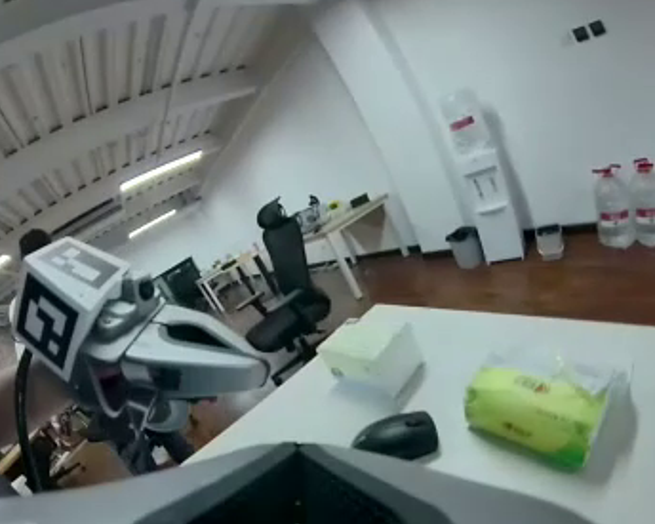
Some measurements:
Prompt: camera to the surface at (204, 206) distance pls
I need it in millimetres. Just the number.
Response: 5363

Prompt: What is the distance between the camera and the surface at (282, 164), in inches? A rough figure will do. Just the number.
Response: 158

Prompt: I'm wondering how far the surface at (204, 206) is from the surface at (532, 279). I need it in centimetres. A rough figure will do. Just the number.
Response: 536

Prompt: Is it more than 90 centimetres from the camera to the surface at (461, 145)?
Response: Yes

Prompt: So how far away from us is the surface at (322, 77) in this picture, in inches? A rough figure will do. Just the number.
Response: 118

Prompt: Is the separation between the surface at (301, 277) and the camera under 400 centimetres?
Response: Yes

